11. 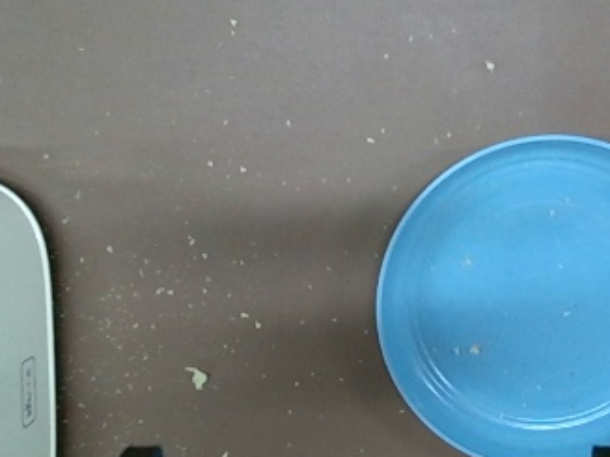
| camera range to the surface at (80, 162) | 17.5 in |
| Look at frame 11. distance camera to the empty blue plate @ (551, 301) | 16.3 in |
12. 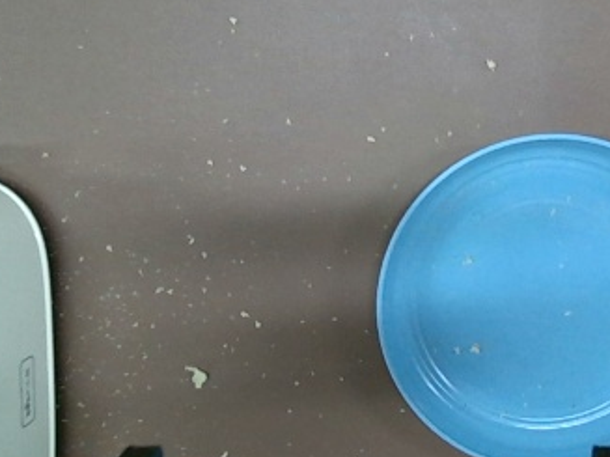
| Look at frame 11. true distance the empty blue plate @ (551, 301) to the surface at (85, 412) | 11.4 in |
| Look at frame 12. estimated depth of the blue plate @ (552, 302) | 16.3 in |
